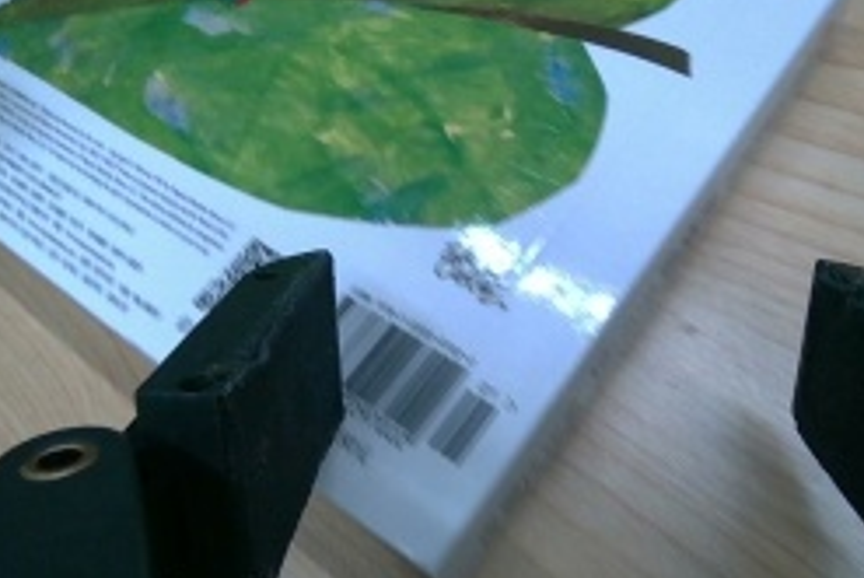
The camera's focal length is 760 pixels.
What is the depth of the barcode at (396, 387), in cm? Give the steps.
Real size ≈ 1.2 cm
Endpoints: (375, 416), (430, 343)
Size in the image = √((430 - 375)² + (416 - 343)²) = 91 px
Distance from the camera = focal length · real size / size in the image = 760 · 1.2 / 91 = 10.0 cm
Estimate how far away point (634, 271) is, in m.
0.104
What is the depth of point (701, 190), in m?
0.125
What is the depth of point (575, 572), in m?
0.107
